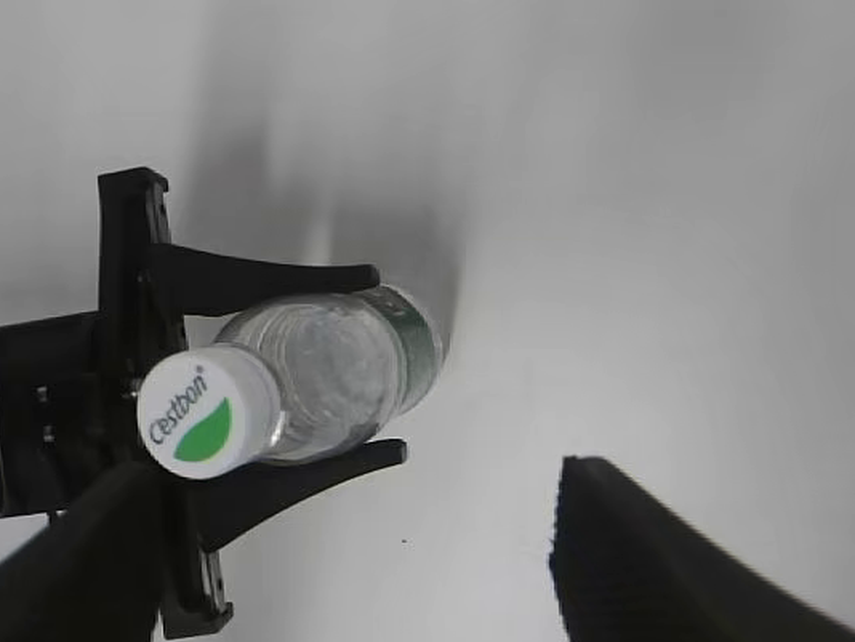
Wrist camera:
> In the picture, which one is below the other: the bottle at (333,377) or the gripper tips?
the gripper tips
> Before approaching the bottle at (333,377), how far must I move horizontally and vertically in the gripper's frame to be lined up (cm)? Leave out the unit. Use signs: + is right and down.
[-0.6, 3.3]
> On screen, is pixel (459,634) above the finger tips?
no
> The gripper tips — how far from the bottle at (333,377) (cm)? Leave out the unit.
12.3
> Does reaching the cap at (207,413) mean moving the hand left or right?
left
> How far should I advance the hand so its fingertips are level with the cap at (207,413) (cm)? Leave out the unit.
7.0
